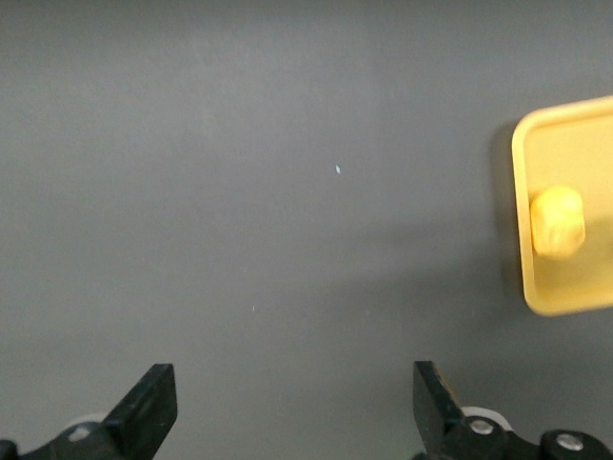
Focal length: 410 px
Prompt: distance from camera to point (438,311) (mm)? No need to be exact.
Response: 560 millimeters.

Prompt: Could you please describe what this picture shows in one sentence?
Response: A plain grey surface is seen from above, with a yellow tray holding a rounded yellow lump at the right edge and two black gripper fingers at the bottom.

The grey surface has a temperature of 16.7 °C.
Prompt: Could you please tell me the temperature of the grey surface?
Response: 16.7 °C

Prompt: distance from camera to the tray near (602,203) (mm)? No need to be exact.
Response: 516 millimeters.

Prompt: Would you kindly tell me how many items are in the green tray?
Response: One, but the tray is yellow.

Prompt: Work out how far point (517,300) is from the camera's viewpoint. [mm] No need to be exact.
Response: 551 millimeters.

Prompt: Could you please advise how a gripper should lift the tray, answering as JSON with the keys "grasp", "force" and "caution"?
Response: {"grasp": "pinch the raised rim", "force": "gentle but firm", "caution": "keep it level so the contents do not slide"}

